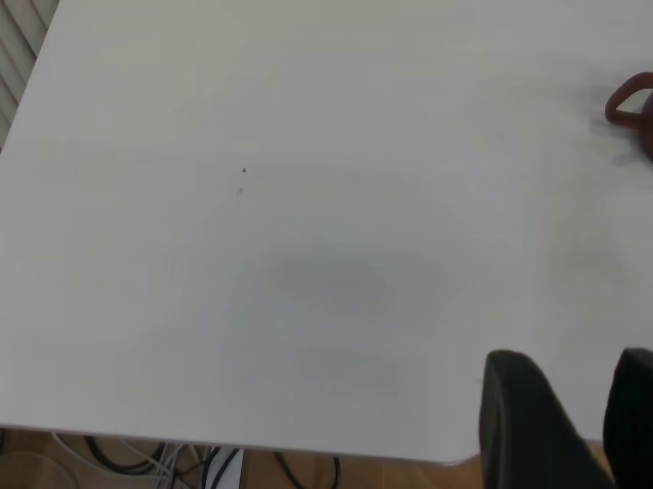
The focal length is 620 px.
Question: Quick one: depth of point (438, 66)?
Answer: 24.5 inches

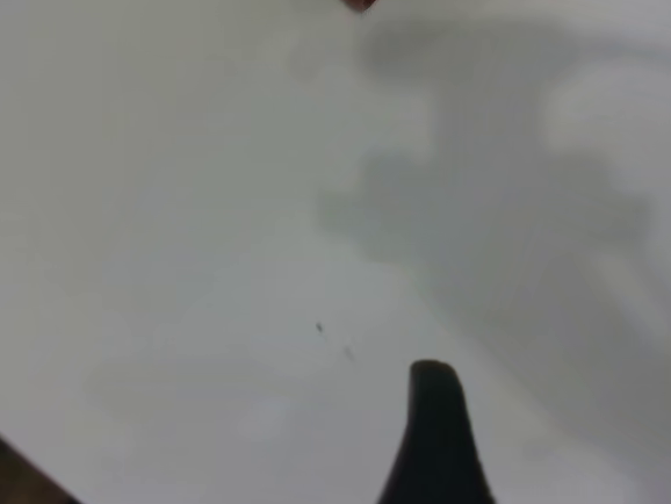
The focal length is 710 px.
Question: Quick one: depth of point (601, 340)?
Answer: 15.0 inches

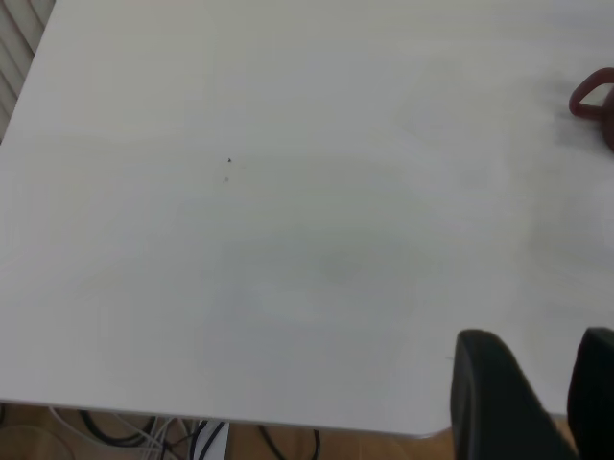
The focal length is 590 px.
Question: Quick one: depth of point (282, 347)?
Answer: 18.9 inches

